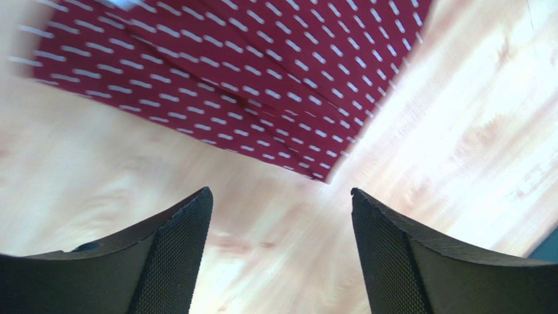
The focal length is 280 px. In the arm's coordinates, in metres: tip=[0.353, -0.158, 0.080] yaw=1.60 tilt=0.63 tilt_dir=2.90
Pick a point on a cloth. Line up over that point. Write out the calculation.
Cloth: at (260, 74)
Going straight down, the gripper lands at: (264, 159)
Gap right in the image ≈ -0.003 m
Gap up in the image ≈ 0.062 m
Image right, in the arm's axes = (cos(yaw), sin(yaw)) = (cos(1.60), sin(1.60)) = (-0.029, 1.000)
Image up, in the arm's axes = (-sin(yaw), cos(yaw)) = (-1.000, -0.029)
Move = gap right · image right + gap up · image up = -0.003 · (-0.029, 1.000) + 0.062 · (-1.000, -0.029) = (-0.062, -0.005) m
New position = tip + move = (0.353, -0.158) + (-0.062, -0.005) = (0.291, -0.163) m
Length of the move = √((-0.062)² + (-0.005)²) = 0.062 m
Already lined up (within 0.02 m)? 0.062 ≥ 0.02, so no
